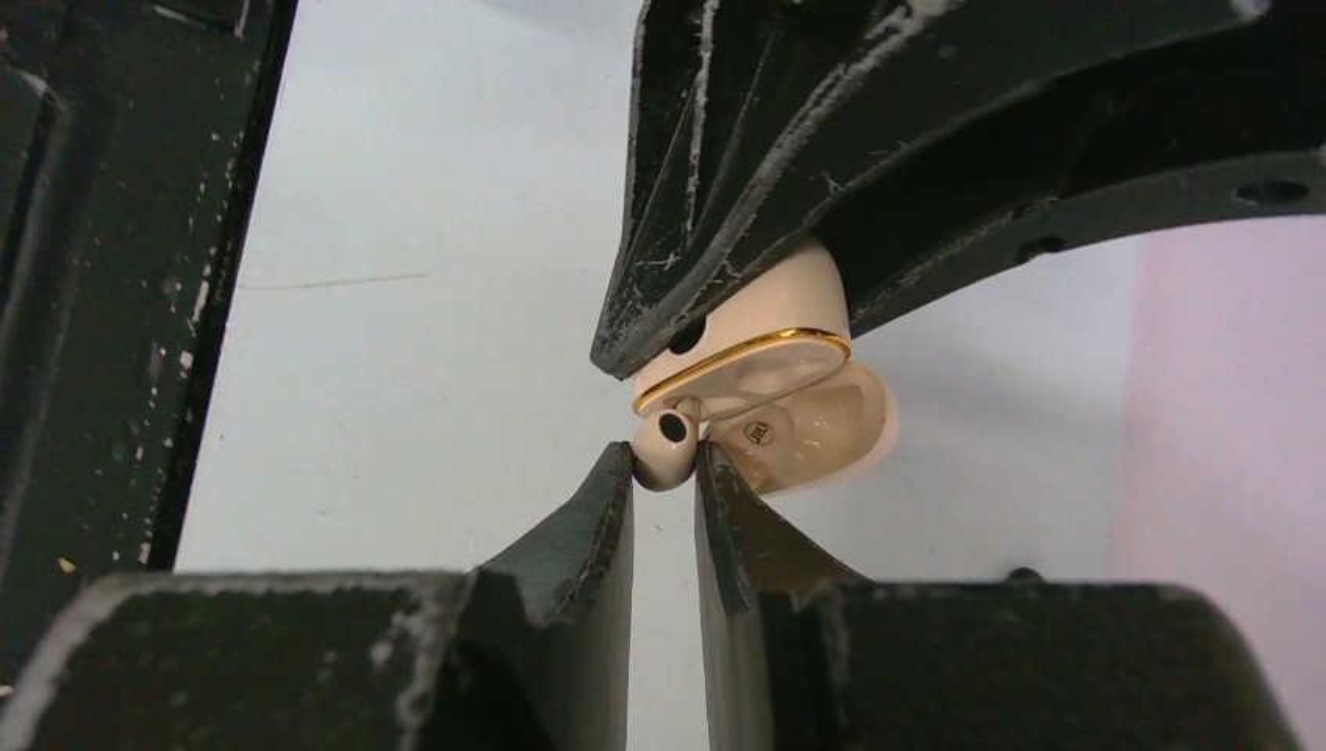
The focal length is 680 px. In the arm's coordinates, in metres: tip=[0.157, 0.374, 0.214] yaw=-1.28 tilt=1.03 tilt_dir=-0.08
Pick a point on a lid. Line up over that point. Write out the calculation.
Lid: at (817, 434)
Spot straight below the gripper: (449, 429)
Gap right in the picture ≈ 0.023 m
Gap up in the picture ≈ 0.006 m
Picture right, in the arm's axes = (cos(yaw), sin(yaw)) = (cos(-1.28), sin(-1.28)) = (0.287, -0.958)
Picture up, in the arm's axes = (-sin(yaw), cos(yaw)) = (0.958, 0.287)
Move = gap right · picture right + gap up · picture up = 0.023 · (0.287, -0.958) + 0.006 · (0.958, 0.287) = (0.012, -0.020) m
Goal = tip + move = (0.157, 0.374) + (0.012, -0.020) = (0.169, 0.354) m
Length of the move = √(0.012² + (-0.020)²) = 0.023 m
Lined up before moving (within 0.02 m)? 0.023 ≥ 0.02, so no
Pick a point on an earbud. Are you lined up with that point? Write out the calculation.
Earbud: at (665, 438)
Spot straight below the gripper: (449, 429)
Gap right in the picture ≈ -0.007 m (measured parallel to the ground, though from here the point appears right of the landing spot)
Gap up in the picture ≈ 0.004 m
Picture right, in the arm's axes = (cos(yaw), sin(yaw)) = (cos(-1.28), sin(-1.28)) = (0.287, -0.958)
Picture up, in the arm's axes = (-sin(yaw), cos(yaw)) = (0.958, 0.287)
Move = gap right · picture right + gap up · picture up = -0.007 · (0.287, -0.958) + 0.004 · (0.958, 0.287) = (0.002, 0.008) m
Goal = tip + move = (0.157, 0.374) + (0.002, 0.008) = (0.159, 0.382) m
Length of the move = √(0.002² + 0.008²) = 0.008 m
Lined up (within 0.02 m)? 0.008 < 0.02, so yes
